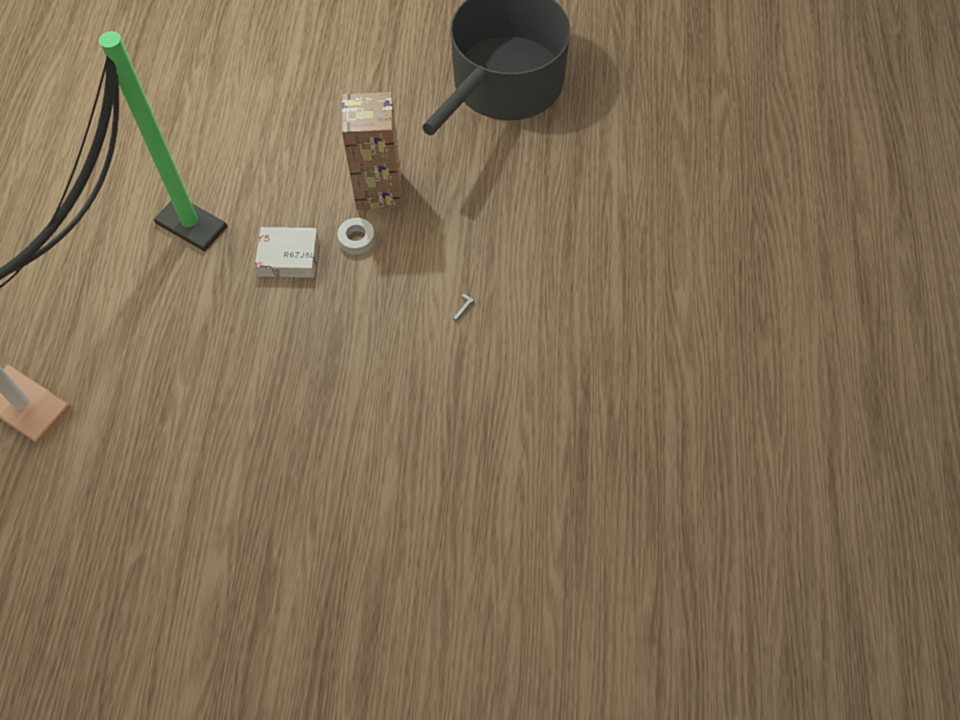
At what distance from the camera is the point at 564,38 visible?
1739mm

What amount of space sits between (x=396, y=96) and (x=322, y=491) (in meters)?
0.732

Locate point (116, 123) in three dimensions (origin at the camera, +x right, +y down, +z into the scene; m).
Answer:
(-0.489, -0.318, 1.372)

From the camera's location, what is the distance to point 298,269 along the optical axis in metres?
1.584

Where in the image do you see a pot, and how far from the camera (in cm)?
[507, 50], 181.9 cm

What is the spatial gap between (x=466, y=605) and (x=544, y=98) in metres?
0.863

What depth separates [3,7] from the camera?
1.880 metres

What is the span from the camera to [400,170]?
168.9 cm

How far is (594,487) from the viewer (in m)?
1.441

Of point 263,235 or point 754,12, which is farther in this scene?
point 754,12

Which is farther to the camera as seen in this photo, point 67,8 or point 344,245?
point 67,8

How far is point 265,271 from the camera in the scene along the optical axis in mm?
1592

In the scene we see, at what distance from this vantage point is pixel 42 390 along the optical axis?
1499 millimetres

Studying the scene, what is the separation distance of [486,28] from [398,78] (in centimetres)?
18.1

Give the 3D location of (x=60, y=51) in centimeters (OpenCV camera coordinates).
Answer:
(-75.3, -55.3, 182.9)

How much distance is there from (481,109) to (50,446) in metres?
0.877

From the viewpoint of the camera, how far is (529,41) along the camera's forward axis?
1.829 meters

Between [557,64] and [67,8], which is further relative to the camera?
[67,8]
